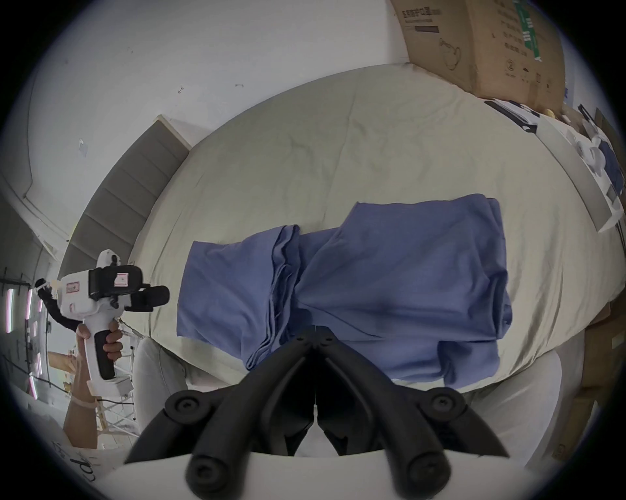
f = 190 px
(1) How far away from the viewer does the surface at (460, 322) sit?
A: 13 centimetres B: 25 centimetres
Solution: A
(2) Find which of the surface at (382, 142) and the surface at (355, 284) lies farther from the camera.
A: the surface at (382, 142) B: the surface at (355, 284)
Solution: A
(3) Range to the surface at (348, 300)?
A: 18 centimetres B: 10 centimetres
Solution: A
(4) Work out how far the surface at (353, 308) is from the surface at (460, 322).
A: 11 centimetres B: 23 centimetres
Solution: A
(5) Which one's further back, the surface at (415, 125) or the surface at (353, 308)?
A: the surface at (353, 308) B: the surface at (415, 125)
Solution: B
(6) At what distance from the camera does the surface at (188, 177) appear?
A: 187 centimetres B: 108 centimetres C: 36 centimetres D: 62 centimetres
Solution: D
